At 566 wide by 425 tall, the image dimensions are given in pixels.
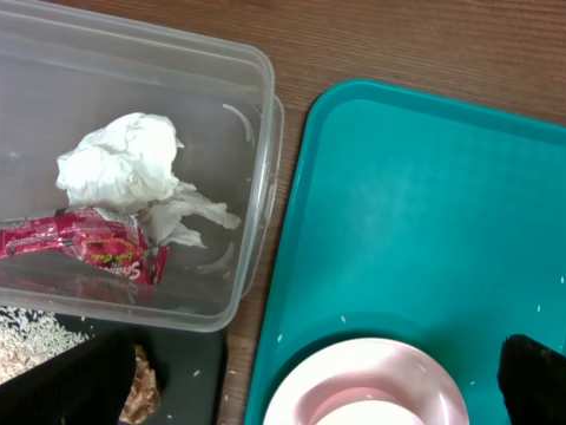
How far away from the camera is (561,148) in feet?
1.117

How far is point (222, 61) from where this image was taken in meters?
0.262

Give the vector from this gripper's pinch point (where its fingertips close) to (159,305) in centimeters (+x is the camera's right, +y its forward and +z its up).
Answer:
(-10.5, 21.9, -4.0)

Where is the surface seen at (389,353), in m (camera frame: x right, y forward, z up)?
(0.097, 0.339, -0.128)

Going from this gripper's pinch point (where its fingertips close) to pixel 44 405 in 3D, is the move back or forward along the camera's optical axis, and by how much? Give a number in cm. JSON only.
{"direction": "back", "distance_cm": 2.6}

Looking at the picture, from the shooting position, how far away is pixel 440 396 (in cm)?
33.1

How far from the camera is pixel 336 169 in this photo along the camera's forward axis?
13.60 inches

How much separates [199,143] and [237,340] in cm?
18.1

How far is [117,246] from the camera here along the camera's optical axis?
0.985 ft

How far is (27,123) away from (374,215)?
313mm

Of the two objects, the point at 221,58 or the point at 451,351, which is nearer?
the point at 221,58

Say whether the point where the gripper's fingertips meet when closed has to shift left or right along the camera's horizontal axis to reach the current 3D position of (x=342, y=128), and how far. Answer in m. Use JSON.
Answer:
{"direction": "right", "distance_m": 0.047}

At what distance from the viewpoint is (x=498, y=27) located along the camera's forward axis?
340mm

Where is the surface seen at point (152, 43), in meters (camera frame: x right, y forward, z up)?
(-0.083, 0.253, 0.109)

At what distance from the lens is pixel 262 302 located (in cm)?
35.2

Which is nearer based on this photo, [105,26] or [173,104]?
[105,26]

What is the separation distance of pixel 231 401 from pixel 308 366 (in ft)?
0.264

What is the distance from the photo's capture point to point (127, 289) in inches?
12.29

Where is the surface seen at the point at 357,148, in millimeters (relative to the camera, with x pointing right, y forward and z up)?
(69, 344, 58)

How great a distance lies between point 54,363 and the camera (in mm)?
76

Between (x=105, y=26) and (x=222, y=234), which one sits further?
(x=222, y=234)

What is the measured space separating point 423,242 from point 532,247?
10.7 cm

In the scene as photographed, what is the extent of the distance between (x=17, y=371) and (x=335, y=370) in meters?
0.279

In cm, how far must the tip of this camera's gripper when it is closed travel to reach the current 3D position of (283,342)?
27.0

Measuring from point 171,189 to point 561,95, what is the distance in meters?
0.368
